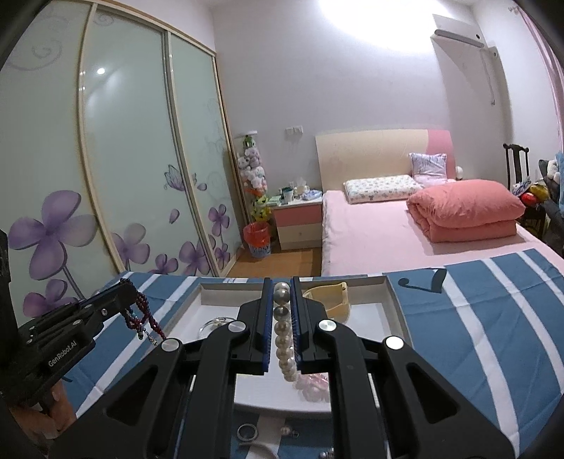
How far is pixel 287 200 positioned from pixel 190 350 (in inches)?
78.57

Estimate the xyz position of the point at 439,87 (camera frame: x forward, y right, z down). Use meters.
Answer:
(1.474, 1.675, -1.507)

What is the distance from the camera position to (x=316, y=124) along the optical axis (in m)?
1.95

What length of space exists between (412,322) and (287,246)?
1887 millimetres

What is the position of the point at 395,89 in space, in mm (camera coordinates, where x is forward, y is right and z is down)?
(1631, 1143, -1406)

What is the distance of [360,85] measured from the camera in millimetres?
1708

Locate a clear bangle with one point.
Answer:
(215, 323)

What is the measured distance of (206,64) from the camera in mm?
1674

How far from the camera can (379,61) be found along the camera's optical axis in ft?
5.09

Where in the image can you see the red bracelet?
(147,316)

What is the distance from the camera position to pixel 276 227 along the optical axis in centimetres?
218.6

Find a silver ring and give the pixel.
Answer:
(246, 431)

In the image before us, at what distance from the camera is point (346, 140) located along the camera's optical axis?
1905mm

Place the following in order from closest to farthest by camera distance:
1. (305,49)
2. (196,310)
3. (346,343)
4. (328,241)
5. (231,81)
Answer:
(346,343) < (196,310) < (328,241) < (305,49) < (231,81)

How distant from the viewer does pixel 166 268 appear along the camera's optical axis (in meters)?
1.23

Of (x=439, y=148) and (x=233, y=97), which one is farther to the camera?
(x=233, y=97)

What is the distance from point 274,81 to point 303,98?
0.36 meters

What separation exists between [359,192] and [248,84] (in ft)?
5.19

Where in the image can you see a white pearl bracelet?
[283, 339]

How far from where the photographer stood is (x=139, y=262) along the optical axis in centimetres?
100.6

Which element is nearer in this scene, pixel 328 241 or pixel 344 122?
pixel 328 241

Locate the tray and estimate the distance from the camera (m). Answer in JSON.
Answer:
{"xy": [396, 307], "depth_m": 0.244}
